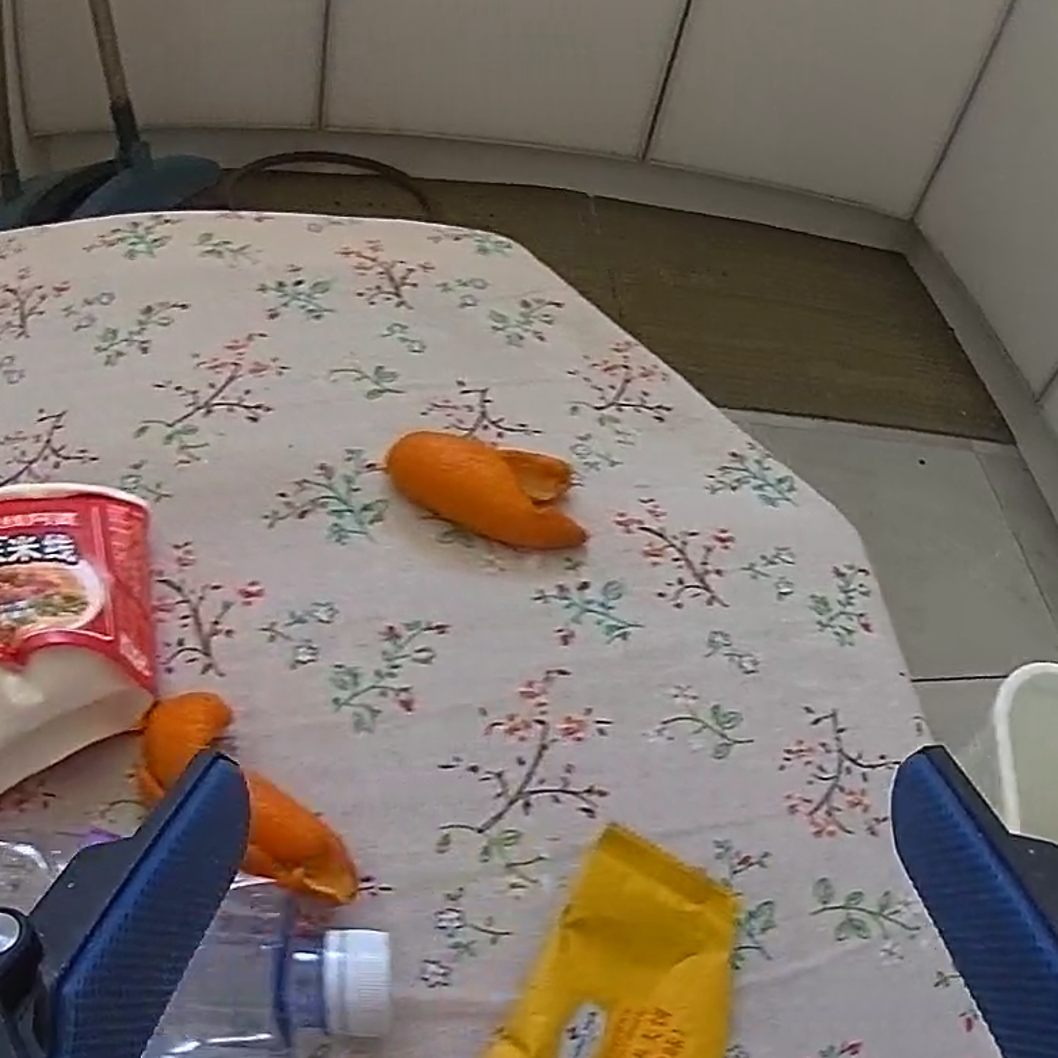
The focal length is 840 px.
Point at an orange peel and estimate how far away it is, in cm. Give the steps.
Location: (489, 491)
Edge pixels: (385, 468), (568, 510)
Span in pixels = √((568 − 385)² + (510 − 468)²) = 188 px
Physical span ≈ 8.0 cm
Distance = focal length × physical span / span in pixels = 840 × 8.0 / 188 = 35.7 cm
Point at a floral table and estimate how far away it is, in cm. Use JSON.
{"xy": [442, 355], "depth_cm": 40.2}
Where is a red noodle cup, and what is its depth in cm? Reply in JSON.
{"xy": [15, 619], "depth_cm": 21.4}
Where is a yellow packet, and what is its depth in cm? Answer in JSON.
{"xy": [591, 1032], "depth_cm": 21.8}
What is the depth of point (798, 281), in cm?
103.0
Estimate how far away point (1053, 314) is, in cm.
79.8
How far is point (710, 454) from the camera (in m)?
0.412
